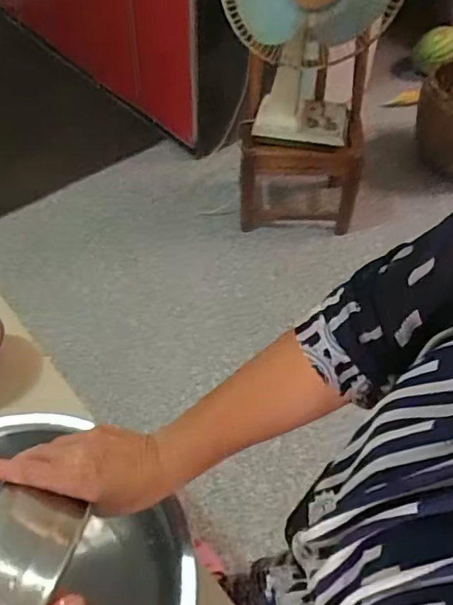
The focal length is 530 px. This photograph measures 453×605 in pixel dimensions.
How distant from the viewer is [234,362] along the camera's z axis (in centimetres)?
144.0

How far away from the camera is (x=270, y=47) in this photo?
1.330 metres

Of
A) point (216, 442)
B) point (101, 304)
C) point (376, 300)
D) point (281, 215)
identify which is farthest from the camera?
point (281, 215)

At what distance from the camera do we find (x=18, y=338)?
2.464 feet

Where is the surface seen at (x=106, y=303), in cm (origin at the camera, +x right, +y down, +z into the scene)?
(-34.8, 0.4, 151.2)

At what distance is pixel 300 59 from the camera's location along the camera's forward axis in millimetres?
1400

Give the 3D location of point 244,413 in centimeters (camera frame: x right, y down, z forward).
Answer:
(1.2, 8.4, 40.0)

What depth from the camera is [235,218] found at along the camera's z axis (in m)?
1.714

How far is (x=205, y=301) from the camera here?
1546 millimetres

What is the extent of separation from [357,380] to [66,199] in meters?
1.547

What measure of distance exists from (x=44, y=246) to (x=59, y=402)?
1.029m

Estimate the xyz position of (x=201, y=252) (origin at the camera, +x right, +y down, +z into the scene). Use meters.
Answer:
(-0.081, -0.155, 1.662)

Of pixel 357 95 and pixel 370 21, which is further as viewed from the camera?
pixel 357 95

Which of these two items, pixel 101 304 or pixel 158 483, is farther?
pixel 101 304

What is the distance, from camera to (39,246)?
1646 millimetres

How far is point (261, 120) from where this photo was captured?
58.78 inches

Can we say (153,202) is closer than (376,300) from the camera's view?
No

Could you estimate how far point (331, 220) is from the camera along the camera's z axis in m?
1.676

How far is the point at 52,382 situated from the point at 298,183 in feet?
4.337

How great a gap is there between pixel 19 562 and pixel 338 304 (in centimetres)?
30.6

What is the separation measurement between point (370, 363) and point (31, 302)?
127.1cm

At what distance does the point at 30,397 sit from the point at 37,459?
31.5cm

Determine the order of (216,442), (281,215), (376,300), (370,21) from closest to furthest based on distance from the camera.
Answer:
1. (376,300)
2. (216,442)
3. (370,21)
4. (281,215)
